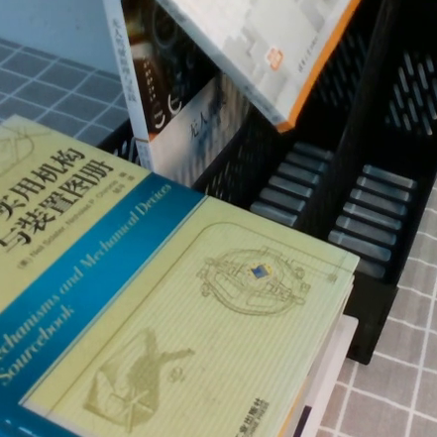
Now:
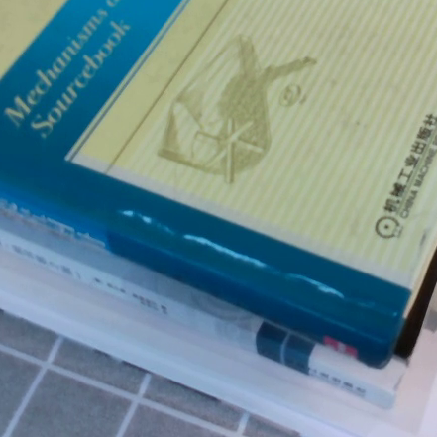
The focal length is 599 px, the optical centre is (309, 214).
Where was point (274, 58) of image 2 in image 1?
[168, 347]
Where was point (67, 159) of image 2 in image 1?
[20, 403]
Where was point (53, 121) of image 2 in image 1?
[12, 374]
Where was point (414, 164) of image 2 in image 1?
[244, 431]
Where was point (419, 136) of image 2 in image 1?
[250, 412]
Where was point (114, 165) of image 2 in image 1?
[52, 412]
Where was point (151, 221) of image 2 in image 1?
out of view
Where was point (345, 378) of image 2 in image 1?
out of view
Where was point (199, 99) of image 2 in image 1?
[115, 370]
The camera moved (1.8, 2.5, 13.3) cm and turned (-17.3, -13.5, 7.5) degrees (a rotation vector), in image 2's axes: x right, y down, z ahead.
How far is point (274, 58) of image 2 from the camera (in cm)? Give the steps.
In image 1: (168, 347)
Lens distortion: small
With the camera's turn undone = (168, 347) rotated by (17.3, 13.5, -7.5) degrees = (320, 170)
Shift in y = 170 - 58 = 112 px
Pixels from centre = 170 - 214 = -44 px
Depth = (focal length × move down - pixels from centre × move ahead) / shift = (599 × 2.5 - (-44) × 13.3) / 112 = (1497.5 - (-585.2)) / 112 = 2082.7 / 112 = 18.6 cm
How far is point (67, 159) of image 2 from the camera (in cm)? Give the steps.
In image 1: (20, 403)
Lens distortion: small
With the camera's turn undone = (20, 403) rotated by (17.3, 13.5, -7.5) degrees = (201, 232)
Shift in x = 201 - 67 = 134 px
Pixels from centre = 201 - 309 = -108 px
Depth = (focal length × move right - pixels from centre × move ahead) / shift = (599 × 1.8 - (-108) × 13.3) / 134 = (1078.2 - (-1436.4)) / 134 = 2514.6 / 134 = 18.8 cm
